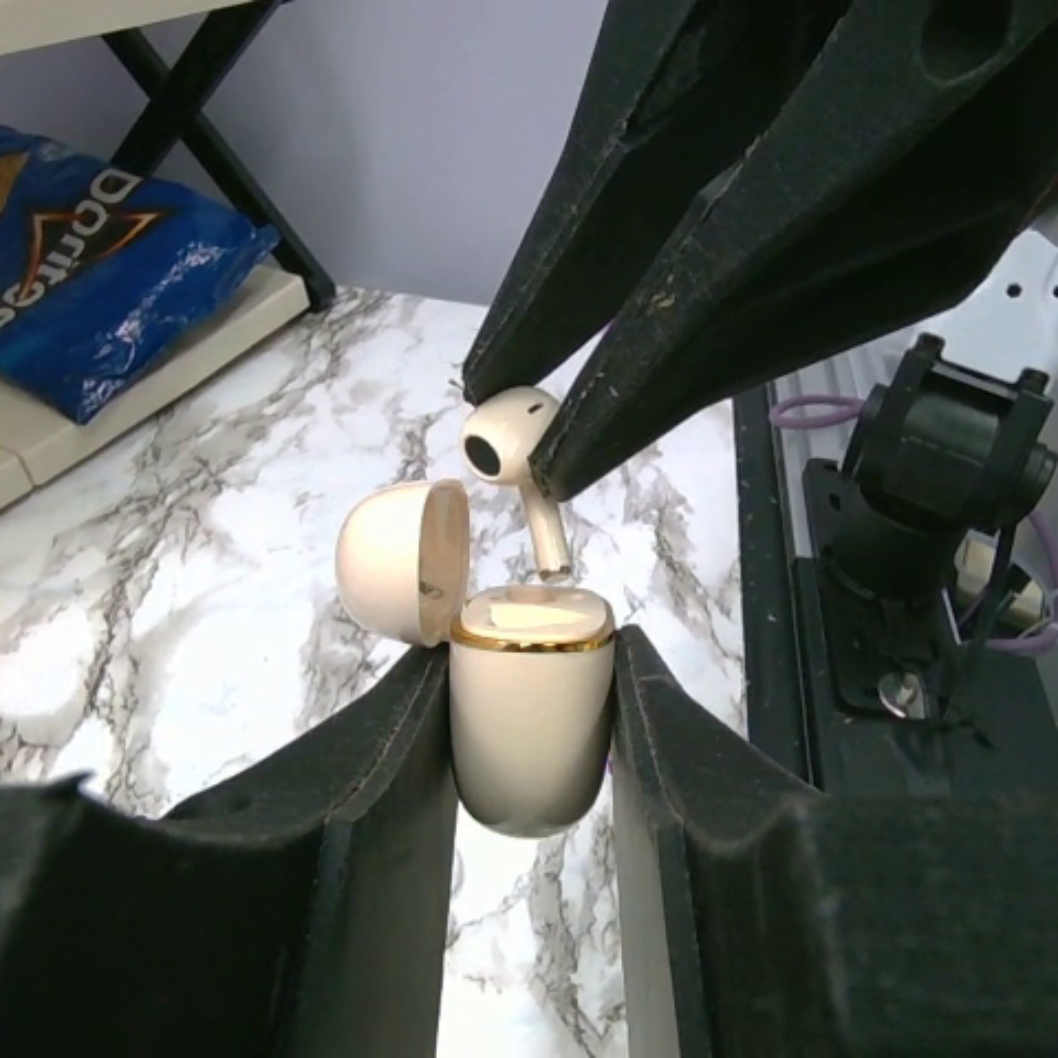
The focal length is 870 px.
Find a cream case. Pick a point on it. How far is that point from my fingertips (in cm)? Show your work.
Where the fingertips would meet: pixel (537, 648), depth ~ 14.9 cm
Cream case: pixel (532, 644), depth ~ 10.7 cm
Forward = object depth - fingertip depth = 10.7 - 14.9 = -4.2 cm
Right of the fingertips ~ 0.1 cm
Down from the fingertips ~ -0.6 cm
Total distance = sqrt(forward**2 + right**2 + down**2) = sqrt((-4.2)**2 + 0.1**2 + (-0.6)**2) = 4.2 cm
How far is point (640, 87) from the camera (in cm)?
10.7
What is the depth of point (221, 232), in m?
0.540
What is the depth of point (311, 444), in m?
0.537
